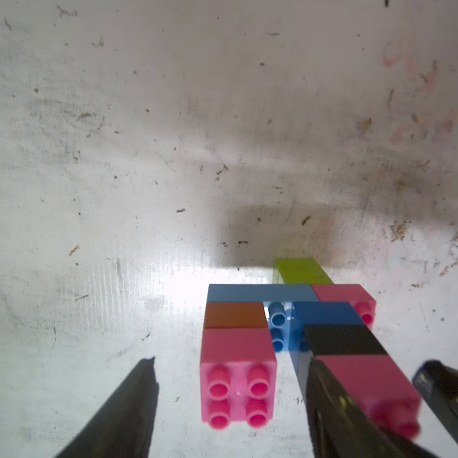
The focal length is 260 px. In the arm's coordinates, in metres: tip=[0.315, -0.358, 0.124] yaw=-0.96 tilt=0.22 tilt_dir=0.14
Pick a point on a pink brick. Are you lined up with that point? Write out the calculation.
Pink brick: pixel (237, 368)
Where the gripper would land: (228, 349)
Error right in the image ~ 0.002 m
Error up in the image ~ -0.004 m
Image right, in the arm's axes = (cos(yaw), sin(yaw)) = (cos(-0.96), sin(-0.96)) = (0.574, -0.819)
Image up, in the arm's axes = (-sin(yaw), cos(yaw)) = (0.819, 0.574)
Move = error right * image right + error up * image up = 0.002 * (0.574, -0.819) + (-0.004) * (0.819, 0.574) = (-0.002, -0.004) m
Target = tip + move = (0.315, -0.358) + (-0.002, -0.004) = (0.313, -0.362) m
Length of the move = sqrt((-0.002)**2 + (-0.004)**2) = 0.004 m
Lined up (within 0.02 m)? 0.004 < 0.02, so yes
